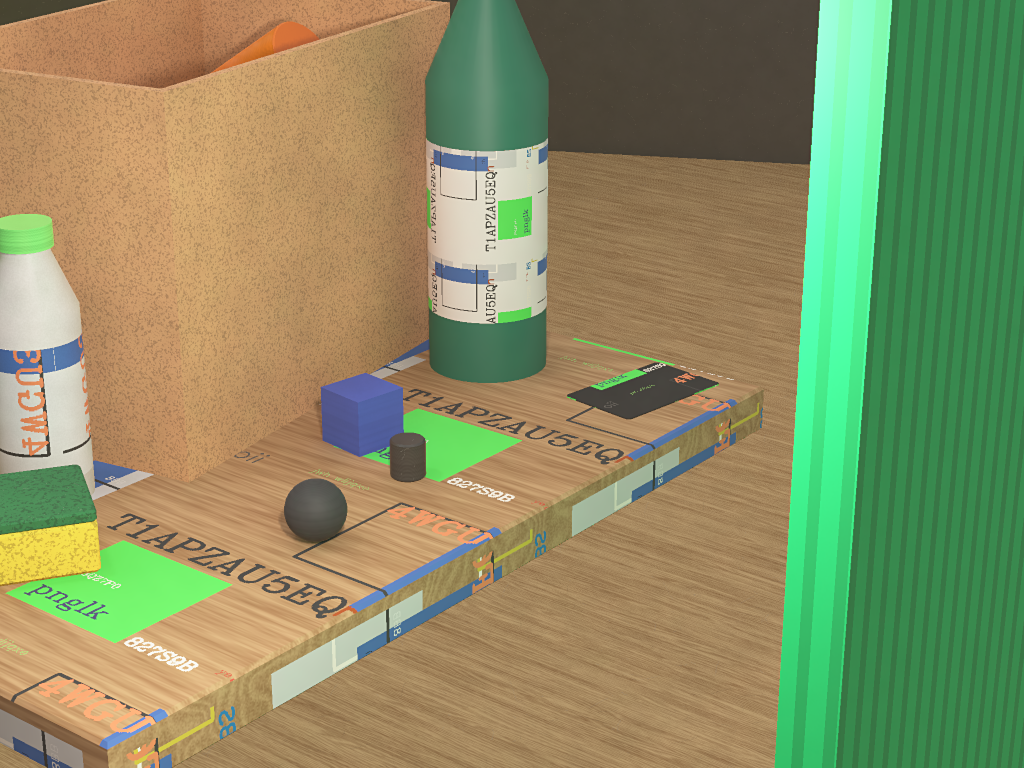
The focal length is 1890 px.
Query: Is the ball at pixel 315,510 or the card at pixel 642,390 the nearer one? Answer in JSON.
Result: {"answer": "ball"}
Query: Is the block at pixel 361,413 or the spot at 426,320 the nearer one? Answer in JSON.
Result: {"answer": "block at pixel 361,413"}
Query: Is the spot at 18,444 or the spot at 149,10 the nearer one? Answer in JSON.
Result: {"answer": "spot at 18,444"}
Query: Is the cylinder at pixel 407,457 or the spot at 949,637 the nearer one? Answer in JSON.
Result: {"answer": "spot at 949,637"}
